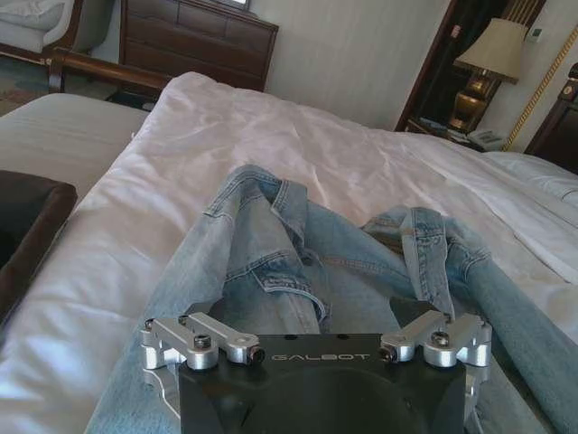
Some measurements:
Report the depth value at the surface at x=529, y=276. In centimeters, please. 78.5
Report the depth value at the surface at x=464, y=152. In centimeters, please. 157.4
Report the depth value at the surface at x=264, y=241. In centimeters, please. 42.9
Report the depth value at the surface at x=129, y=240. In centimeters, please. 47.7
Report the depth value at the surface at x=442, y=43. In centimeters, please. 352.7
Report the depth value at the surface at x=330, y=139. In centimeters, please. 128.3
